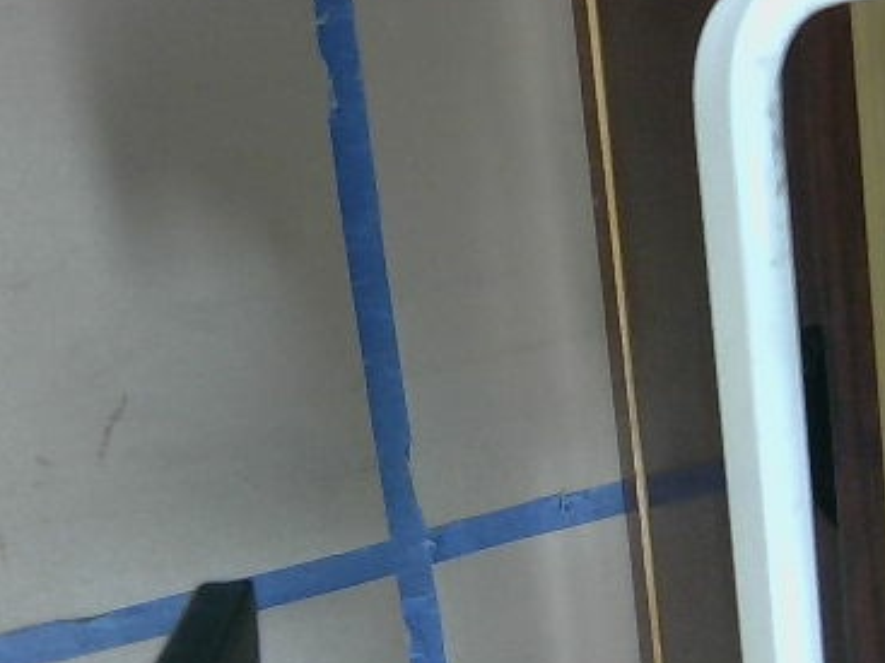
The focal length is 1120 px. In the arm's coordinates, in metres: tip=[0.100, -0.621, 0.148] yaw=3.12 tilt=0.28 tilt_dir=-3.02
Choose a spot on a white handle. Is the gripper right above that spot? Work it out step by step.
White handle: pixel (758, 15)
Where the gripper would land: (408, 377)
Gap right in the picture: about 0.018 m
Gap up in the picture: about 0.082 m
Picture right, in the arm's axes = (cos(yaw), sin(yaw)) = (cos(3.12), sin(3.12)) = (-1.000, 0.022)
Picture up, in the arm's axes = (-sin(yaw), cos(yaw)) = (-0.022, -1.000)
Move = gap right * picture right + gap up * picture up = 0.018 * (-1.000, 0.022) + 0.082 * (-0.022, -1.000) = (-0.020, -0.082) m
New position = tip + move = (0.100, -0.621) + (-0.020, -0.082) = (0.080, -0.703) m
Distance to move = sqrt((-0.020)^2 + (-0.082)^2) = 0.084 m
Lined up (within 0.02 m)? 0.084 >= 0.02, so no
